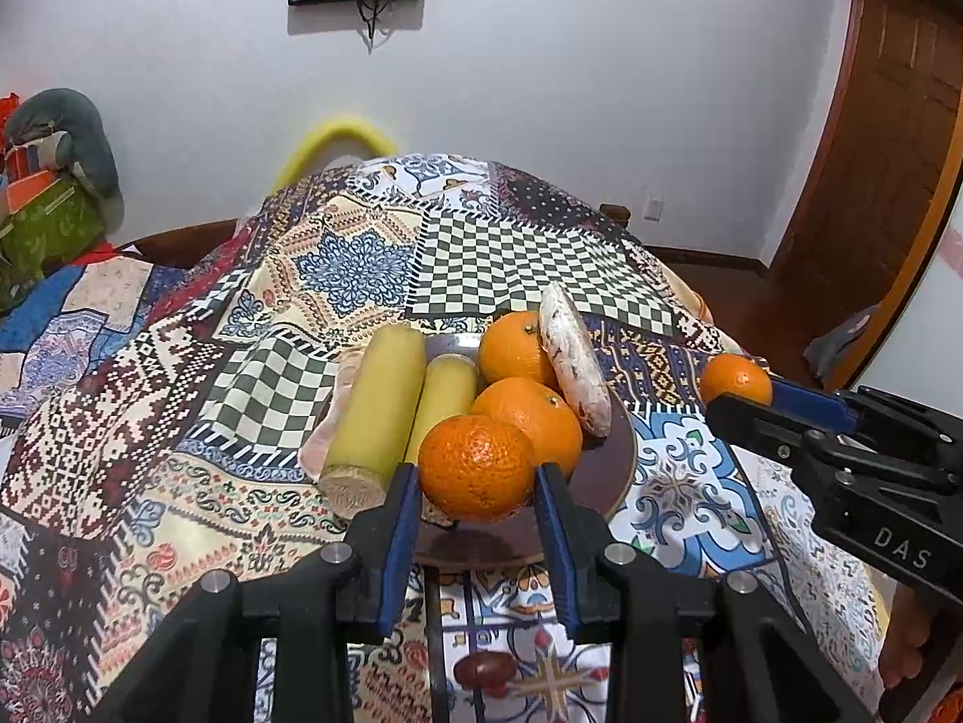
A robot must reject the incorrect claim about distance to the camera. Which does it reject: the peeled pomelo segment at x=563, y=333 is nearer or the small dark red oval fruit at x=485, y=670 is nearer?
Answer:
the peeled pomelo segment is nearer
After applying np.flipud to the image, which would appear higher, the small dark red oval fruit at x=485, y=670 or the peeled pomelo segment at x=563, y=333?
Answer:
the small dark red oval fruit
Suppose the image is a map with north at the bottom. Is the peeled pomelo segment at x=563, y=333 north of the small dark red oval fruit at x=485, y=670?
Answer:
no
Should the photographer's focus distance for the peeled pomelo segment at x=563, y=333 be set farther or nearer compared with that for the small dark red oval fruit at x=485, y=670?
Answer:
farther
